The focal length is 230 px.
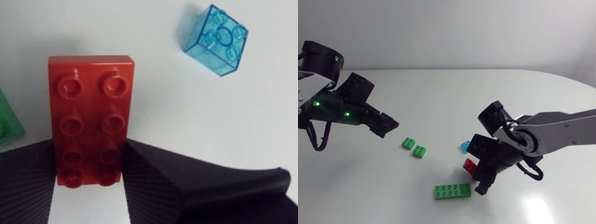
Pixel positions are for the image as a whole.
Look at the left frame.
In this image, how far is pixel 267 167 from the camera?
15.8 centimetres

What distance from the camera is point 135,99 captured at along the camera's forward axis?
0.13 m

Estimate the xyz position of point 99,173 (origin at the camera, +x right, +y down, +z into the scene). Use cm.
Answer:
(-2.2, 2.9, 10.2)

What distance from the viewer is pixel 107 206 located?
0.419 ft

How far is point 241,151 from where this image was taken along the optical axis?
5.97 inches

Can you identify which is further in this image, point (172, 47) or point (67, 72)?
point (172, 47)

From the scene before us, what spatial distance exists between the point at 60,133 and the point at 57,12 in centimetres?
8.0

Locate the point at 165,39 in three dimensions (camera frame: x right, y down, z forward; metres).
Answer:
(0.011, -0.045, 0.140)

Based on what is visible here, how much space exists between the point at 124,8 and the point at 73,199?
0.392 feet

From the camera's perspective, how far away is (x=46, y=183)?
8.1cm

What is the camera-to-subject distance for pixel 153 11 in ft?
0.46

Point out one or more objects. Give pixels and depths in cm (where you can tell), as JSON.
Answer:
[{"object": "red two-by-four duplo brick", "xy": [92, 110], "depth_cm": 8.8}, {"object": "clear blue two-by-two brick", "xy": [217, 39]}]

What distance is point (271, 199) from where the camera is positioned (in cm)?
4.9

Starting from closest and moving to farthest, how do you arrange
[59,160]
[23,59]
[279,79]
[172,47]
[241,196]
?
[241,196] → [59,160] → [23,59] → [172,47] → [279,79]

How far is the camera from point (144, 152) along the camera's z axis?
0.08 meters

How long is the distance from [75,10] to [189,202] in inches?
4.91

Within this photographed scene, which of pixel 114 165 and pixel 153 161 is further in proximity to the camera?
pixel 114 165

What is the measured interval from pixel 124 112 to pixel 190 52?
2.73 inches
